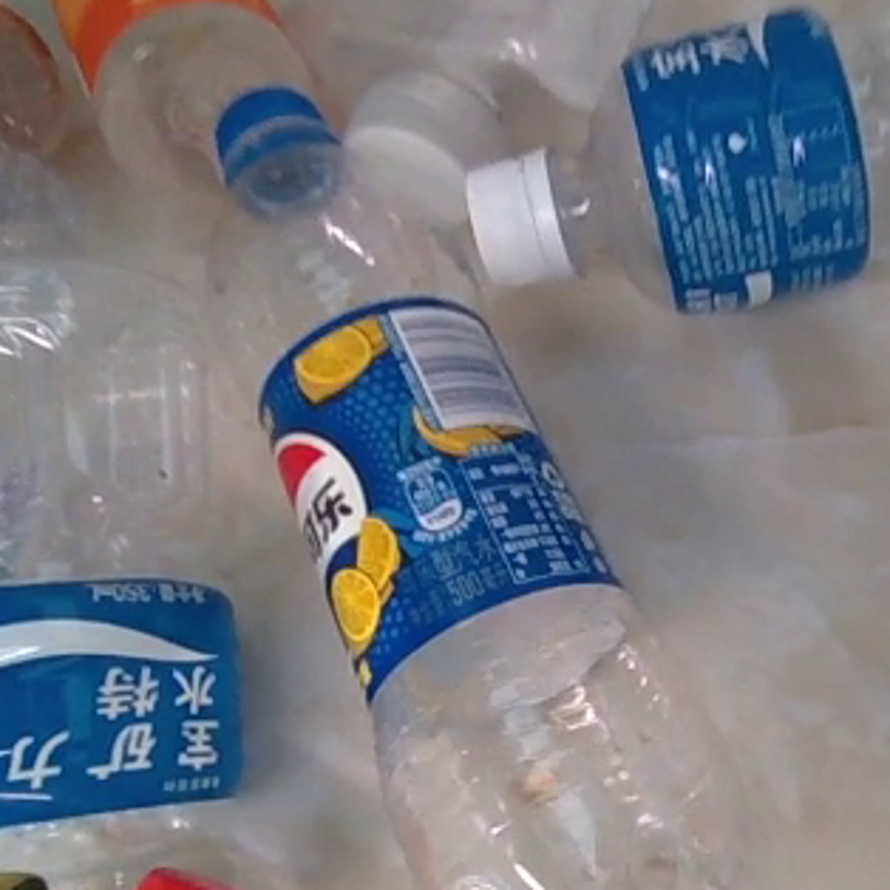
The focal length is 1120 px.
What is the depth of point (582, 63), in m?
0.28
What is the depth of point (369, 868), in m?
0.25
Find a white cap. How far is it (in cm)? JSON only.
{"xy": [511, 205], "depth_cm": 25.9}
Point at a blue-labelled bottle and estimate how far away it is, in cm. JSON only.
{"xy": [769, 154], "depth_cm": 23.7}
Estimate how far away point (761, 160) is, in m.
0.24
